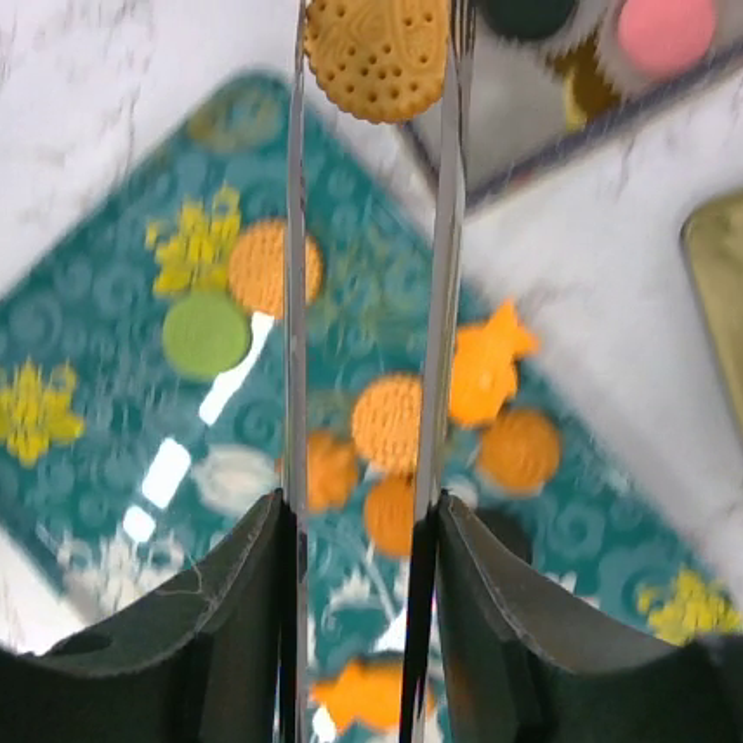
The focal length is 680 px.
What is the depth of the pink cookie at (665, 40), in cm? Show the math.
Physical span: about 4.2 cm
Edge pixels: (618, 40), (710, 40)
Span in the image = 710 - 618 = 92 px
Depth = focal length * physical span / span in the image = 680 * 4.2 / 92 = 31.0 cm
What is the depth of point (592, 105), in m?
0.31
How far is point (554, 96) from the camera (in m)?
0.30
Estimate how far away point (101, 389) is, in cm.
35.9
